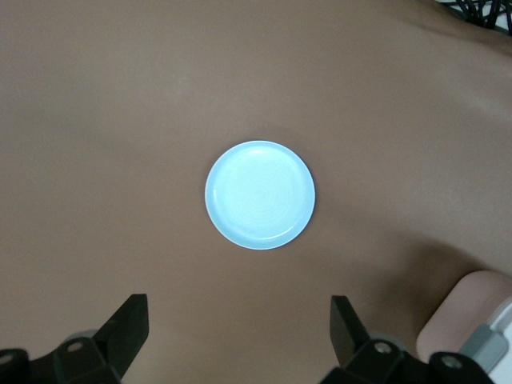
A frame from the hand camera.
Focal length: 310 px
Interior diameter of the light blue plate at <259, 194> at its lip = 6.7 inches
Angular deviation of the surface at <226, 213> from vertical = 84°
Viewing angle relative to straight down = 9°
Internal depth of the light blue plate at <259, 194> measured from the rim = 0.4 inches
